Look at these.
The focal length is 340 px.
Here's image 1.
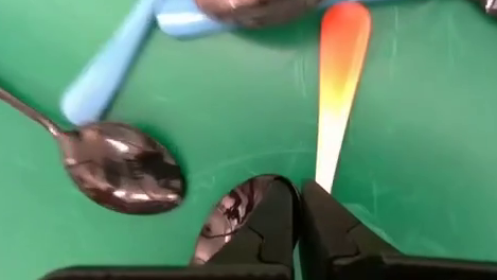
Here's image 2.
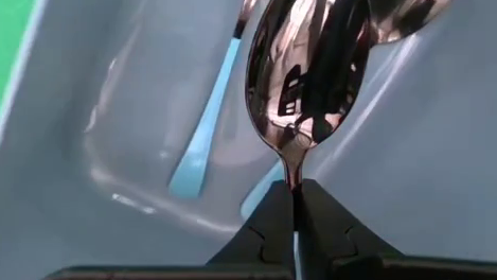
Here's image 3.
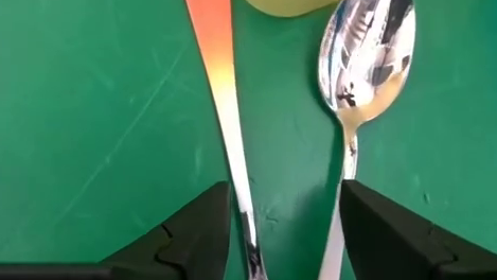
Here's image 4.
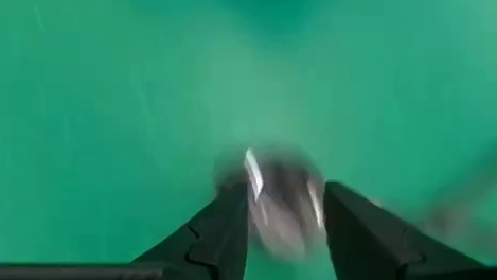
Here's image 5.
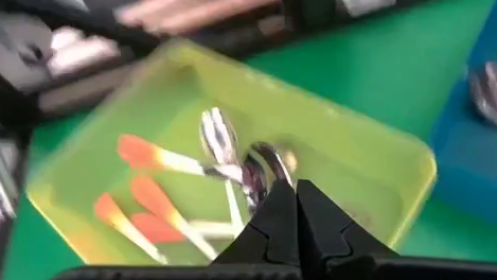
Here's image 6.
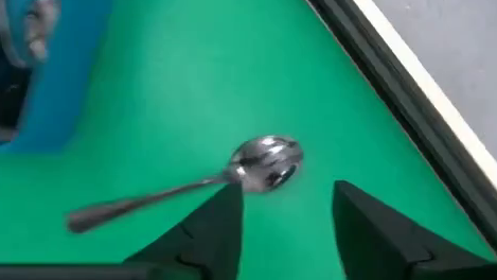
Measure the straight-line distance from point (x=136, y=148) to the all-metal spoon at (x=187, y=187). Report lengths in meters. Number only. 0.048
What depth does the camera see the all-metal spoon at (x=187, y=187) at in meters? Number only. 0.255
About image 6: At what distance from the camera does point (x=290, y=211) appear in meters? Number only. 0.255
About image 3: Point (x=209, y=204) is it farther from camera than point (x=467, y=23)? No
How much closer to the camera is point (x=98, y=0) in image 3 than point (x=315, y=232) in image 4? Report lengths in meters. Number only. 0.021
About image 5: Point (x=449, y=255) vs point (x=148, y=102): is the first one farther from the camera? No
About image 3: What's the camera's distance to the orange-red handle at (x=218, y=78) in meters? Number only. 0.124
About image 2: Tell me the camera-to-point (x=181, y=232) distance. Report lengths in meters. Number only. 0.230
